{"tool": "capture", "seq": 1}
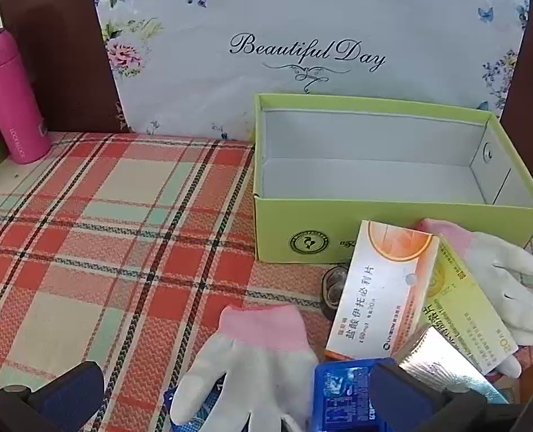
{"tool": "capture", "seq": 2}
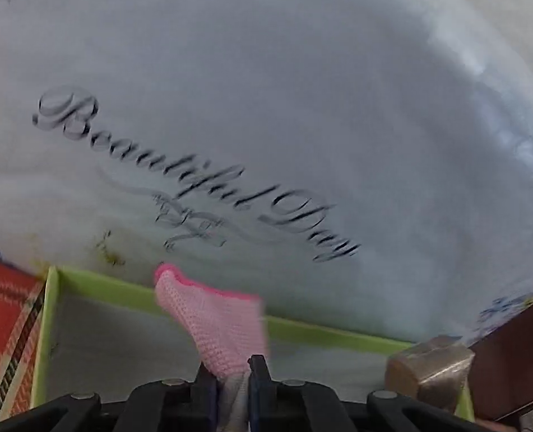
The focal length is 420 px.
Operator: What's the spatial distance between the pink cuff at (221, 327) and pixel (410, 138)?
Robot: Roughly 100 mm.
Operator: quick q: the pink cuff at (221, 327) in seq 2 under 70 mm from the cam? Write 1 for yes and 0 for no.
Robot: 0
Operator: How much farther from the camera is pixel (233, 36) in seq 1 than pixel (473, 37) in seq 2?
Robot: 300 mm.
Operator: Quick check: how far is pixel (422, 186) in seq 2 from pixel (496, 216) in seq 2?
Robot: Roughly 44 mm.
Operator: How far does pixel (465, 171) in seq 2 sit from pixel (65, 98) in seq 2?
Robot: Roughly 165 mm.
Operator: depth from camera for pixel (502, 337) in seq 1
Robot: Roughly 276 mm.
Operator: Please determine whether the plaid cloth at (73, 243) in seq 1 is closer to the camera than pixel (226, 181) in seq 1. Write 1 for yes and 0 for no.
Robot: 1
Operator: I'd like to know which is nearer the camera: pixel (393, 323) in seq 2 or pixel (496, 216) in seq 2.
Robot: Pixel (496, 216) in seq 2.
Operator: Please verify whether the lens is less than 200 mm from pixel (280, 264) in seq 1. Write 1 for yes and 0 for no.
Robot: 0
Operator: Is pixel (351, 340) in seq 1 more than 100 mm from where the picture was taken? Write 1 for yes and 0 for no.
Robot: 1
